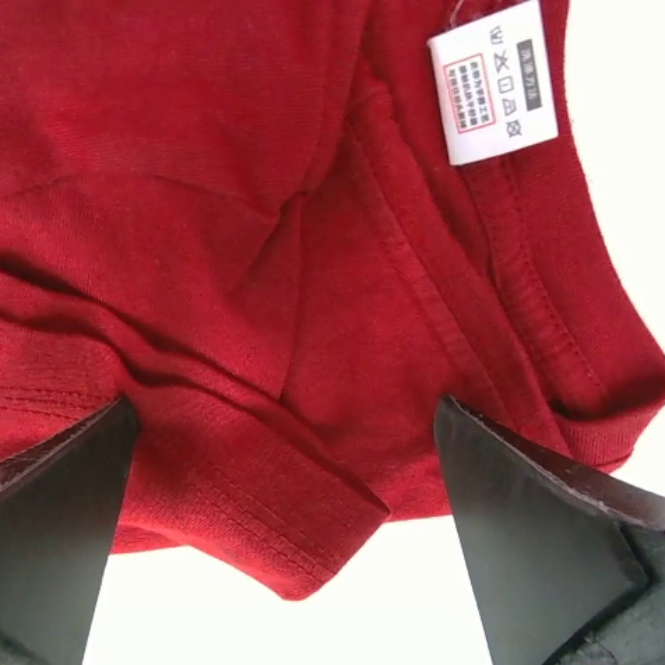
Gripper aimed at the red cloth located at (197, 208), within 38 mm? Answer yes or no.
No

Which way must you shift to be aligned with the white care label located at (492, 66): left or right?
Right

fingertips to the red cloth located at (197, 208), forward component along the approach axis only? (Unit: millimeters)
Roughly 15 mm

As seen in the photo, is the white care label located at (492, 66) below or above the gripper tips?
Above

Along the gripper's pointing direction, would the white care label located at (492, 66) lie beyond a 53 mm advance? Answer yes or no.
No

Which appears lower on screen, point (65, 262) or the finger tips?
The finger tips

